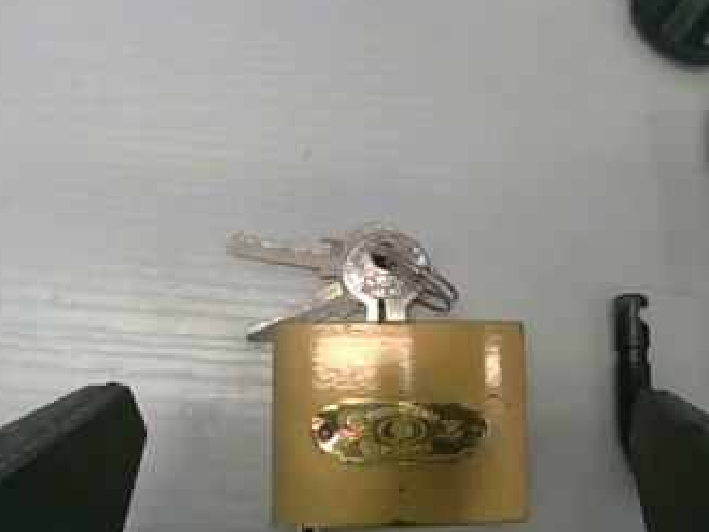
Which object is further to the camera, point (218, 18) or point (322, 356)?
point (218, 18)

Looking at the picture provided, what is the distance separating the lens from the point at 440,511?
0.179 m

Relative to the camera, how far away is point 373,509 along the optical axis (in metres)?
0.179

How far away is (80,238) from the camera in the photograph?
0.205 meters

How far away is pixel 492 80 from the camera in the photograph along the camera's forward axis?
21.2cm

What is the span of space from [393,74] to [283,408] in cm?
8.7

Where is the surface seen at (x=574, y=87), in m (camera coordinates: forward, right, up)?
(0.212, 0.056, 0.045)

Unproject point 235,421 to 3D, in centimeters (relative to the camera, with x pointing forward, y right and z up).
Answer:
(19.8, -2.8, -3.6)

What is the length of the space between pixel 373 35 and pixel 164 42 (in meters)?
0.051

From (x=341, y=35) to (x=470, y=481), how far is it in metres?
0.113

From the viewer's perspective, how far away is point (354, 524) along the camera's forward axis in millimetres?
178

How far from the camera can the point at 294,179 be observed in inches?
8.16

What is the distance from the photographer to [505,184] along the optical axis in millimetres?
208

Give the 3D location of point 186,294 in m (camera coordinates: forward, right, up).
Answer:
(0.203, -0.040, -0.007)

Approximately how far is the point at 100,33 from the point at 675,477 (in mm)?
168

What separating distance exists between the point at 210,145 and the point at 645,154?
4.25 inches

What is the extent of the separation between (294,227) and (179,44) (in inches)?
2.11

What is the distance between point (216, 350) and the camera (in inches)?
7.90

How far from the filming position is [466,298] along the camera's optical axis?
203 mm
